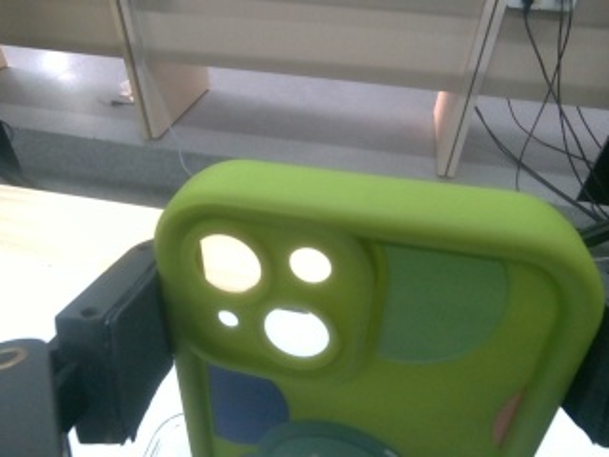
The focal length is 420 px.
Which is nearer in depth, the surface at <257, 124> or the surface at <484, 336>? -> The surface at <484, 336>.
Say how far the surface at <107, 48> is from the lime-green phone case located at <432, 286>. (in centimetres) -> 171.4 cm.
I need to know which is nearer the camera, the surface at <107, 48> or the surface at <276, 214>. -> The surface at <276, 214>.
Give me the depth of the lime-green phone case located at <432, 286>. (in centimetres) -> 7.0 cm.
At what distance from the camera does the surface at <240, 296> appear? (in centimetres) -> 7.9 cm.
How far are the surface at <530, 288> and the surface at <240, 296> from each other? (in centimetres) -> 5.0 cm.
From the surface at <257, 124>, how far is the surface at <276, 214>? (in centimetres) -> 181.8 cm.
